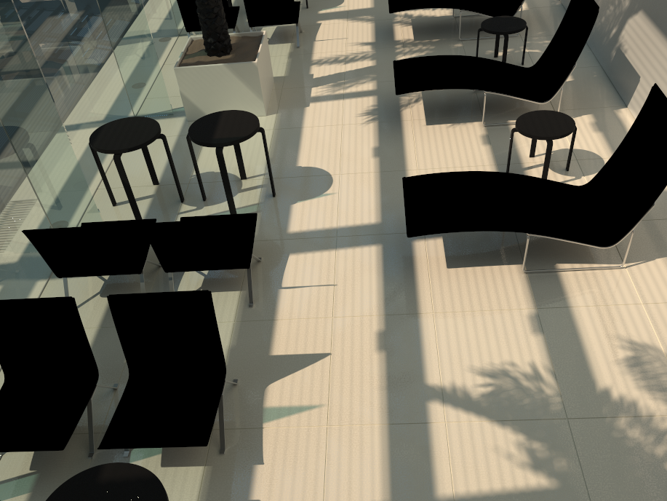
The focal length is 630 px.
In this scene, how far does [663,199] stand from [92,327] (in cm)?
532

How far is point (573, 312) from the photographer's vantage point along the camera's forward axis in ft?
16.4

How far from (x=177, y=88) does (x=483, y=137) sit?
4.32 m

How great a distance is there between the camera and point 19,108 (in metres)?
5.50

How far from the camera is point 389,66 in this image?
362 inches

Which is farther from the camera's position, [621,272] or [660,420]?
[621,272]

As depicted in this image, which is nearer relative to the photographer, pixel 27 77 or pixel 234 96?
pixel 27 77

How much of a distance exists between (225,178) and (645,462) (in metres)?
4.35

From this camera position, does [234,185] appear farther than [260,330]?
Yes

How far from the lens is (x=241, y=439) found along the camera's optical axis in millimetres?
4260

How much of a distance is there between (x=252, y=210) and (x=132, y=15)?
9.71 ft

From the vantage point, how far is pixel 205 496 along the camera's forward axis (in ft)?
12.8

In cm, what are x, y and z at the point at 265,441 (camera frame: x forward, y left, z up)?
(422, 47, -130)

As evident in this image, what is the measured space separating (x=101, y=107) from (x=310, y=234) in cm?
312

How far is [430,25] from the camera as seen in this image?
406 inches

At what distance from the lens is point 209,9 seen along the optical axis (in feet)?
26.3

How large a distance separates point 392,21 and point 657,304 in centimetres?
697

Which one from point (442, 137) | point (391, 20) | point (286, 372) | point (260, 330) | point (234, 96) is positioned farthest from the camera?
point (391, 20)

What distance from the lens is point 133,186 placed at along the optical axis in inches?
284

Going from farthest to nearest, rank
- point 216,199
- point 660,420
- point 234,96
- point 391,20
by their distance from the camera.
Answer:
1. point 391,20
2. point 234,96
3. point 216,199
4. point 660,420

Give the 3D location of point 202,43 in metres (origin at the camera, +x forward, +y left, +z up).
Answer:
(8.69, 1.65, 2.55)

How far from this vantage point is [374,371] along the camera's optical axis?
4.67 m

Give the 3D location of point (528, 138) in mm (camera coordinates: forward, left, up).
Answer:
(7296, -2136, 1192)
